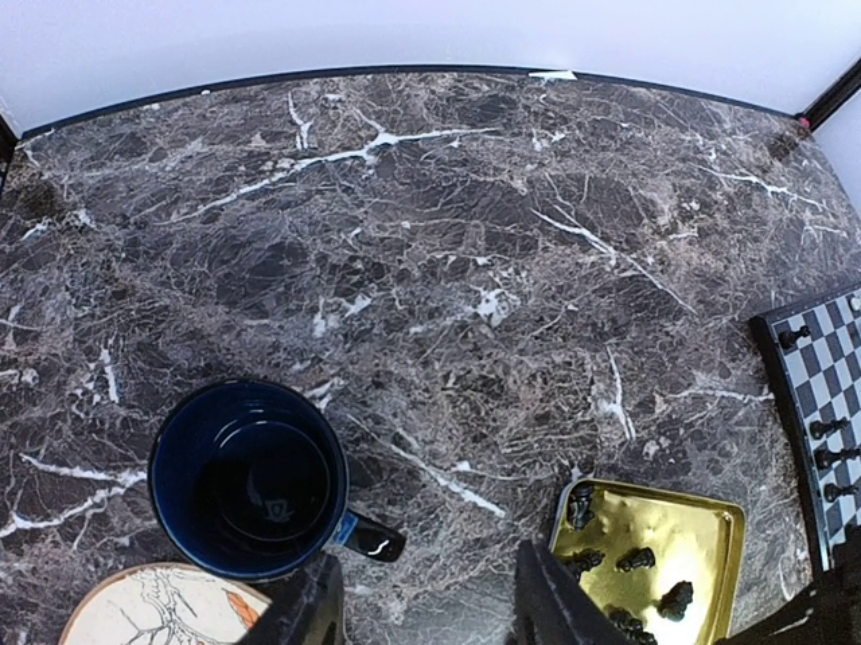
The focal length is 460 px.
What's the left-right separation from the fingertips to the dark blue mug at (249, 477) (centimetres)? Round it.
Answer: Probably 10 centimetres left.
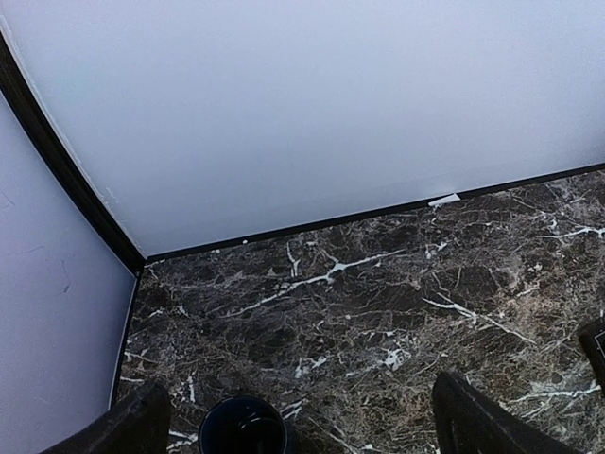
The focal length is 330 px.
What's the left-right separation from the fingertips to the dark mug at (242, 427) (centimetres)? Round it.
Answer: Probably 6 centimetres left.
